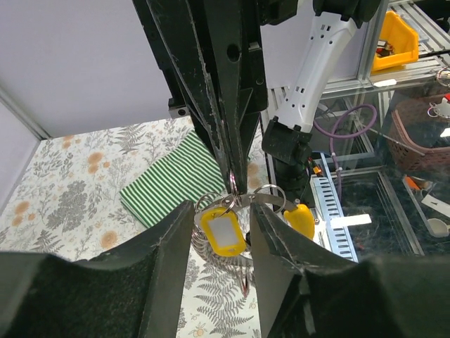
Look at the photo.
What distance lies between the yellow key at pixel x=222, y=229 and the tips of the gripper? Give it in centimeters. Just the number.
2.9
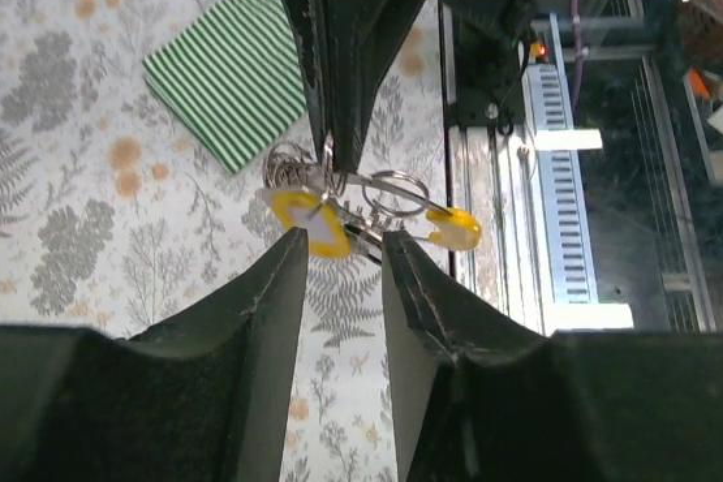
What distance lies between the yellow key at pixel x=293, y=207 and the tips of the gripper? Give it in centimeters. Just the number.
3.1
